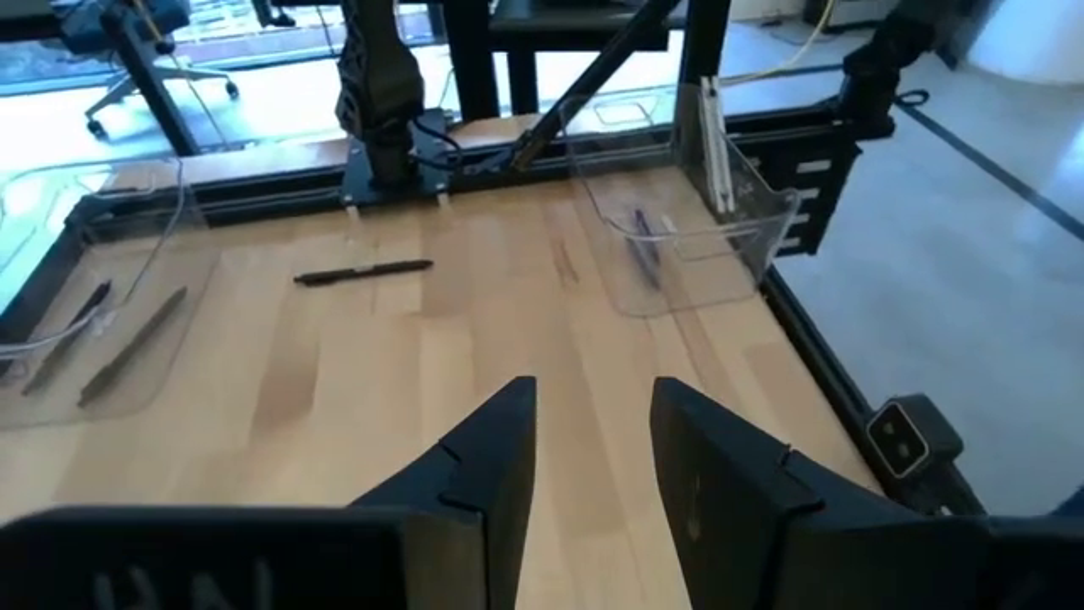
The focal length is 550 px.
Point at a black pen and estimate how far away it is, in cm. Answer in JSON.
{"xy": [95, 388], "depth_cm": 48.6}
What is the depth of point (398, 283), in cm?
57.0
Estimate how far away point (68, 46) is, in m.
1.545
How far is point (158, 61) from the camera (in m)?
2.417
